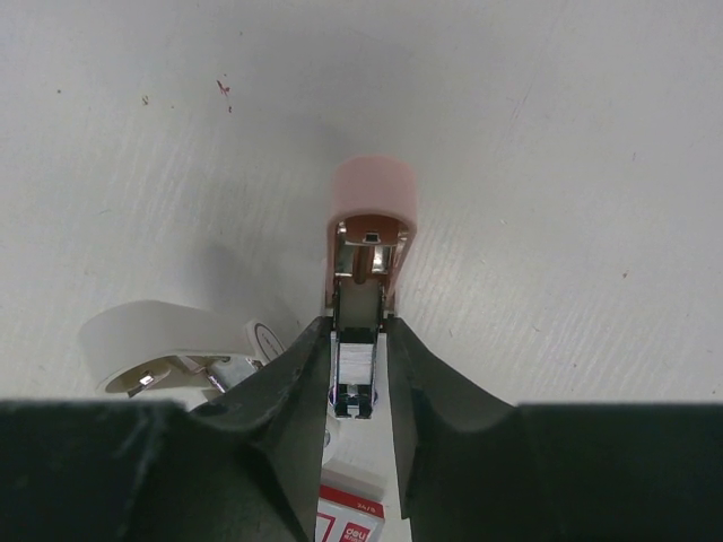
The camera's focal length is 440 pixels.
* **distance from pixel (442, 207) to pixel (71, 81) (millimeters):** 139
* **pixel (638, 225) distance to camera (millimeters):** 174
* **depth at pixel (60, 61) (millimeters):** 151
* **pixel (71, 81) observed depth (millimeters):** 152
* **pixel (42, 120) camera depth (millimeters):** 154
